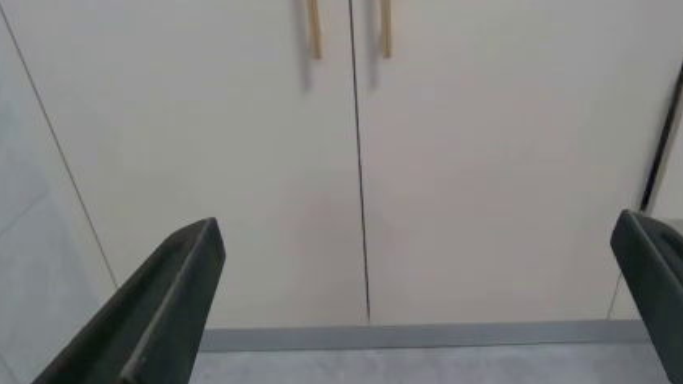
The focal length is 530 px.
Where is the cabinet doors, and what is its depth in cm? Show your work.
Position in the image: (349, 120)
Endpoints: (60, 148), (355, 130)
Apparent size = √((355 − 60)² + (148 − 130)²) = 296 px
Real size ≈ 39.9 cm
Depth = focal length × real size ÷ apparent size = 530 × 39.9 ÷ 296 = 71.4 cm
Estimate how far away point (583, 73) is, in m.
0.656
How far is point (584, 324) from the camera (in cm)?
99.4
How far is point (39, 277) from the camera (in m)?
0.724
